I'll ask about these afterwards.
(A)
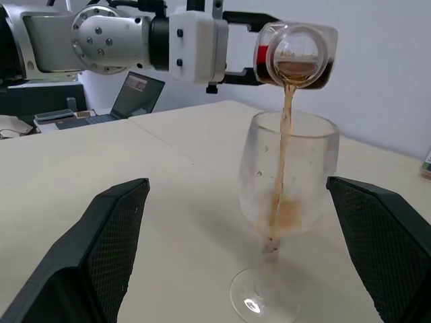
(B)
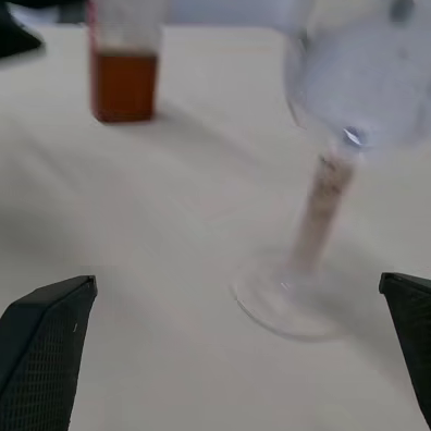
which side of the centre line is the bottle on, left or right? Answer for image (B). Left.
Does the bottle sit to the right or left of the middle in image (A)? Right.
